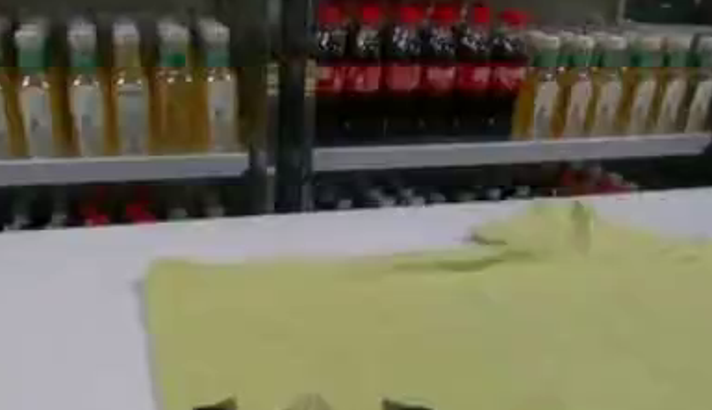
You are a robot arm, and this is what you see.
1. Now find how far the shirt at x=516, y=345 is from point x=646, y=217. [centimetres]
about 33.3 centimetres
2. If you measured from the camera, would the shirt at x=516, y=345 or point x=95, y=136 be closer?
the shirt at x=516, y=345
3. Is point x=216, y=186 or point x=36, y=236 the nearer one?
point x=36, y=236
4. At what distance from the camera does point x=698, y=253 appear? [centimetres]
about 56.1 centimetres
